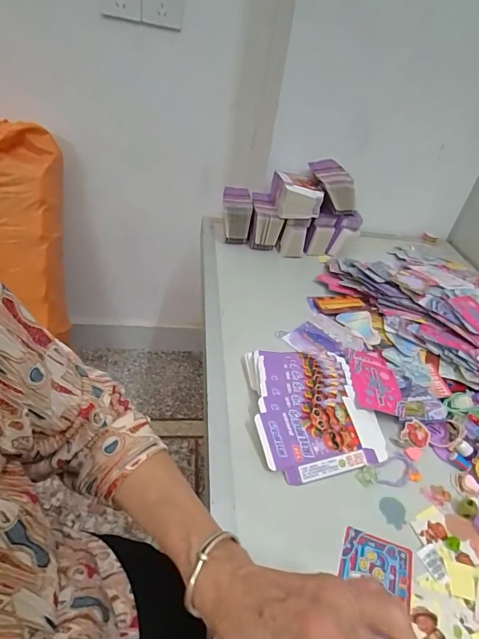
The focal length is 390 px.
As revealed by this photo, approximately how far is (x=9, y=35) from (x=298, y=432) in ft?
4.064

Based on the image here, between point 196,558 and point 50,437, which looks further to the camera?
point 50,437

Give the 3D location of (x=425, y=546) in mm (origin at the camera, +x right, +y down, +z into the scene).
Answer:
(185, 225, 383)

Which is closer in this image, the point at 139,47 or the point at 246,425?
the point at 246,425

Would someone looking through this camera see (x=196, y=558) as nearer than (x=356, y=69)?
Yes

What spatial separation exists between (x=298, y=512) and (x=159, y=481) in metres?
0.174

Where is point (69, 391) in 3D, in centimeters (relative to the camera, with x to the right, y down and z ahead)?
(-12.9, 5.4, 29.4)

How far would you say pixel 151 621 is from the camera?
44.7cm

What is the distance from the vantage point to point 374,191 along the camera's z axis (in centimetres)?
108.6

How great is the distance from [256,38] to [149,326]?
3.188 feet

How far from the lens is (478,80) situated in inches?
30.97

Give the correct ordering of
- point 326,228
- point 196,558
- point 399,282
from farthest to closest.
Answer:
point 326,228 → point 399,282 → point 196,558

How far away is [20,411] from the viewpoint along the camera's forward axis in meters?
0.244

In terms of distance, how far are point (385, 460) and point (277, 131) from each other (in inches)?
32.35

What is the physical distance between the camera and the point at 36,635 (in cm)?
23.6

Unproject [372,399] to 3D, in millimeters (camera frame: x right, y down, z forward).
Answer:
(170, 102, 495)

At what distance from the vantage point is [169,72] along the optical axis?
0.941m

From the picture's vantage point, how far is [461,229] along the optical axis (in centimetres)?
103.8

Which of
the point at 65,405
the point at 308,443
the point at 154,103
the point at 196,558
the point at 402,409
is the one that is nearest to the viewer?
the point at 196,558

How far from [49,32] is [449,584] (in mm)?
1308

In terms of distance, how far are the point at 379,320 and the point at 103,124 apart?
1008mm

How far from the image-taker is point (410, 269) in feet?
2.558

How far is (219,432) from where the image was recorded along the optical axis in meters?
0.457
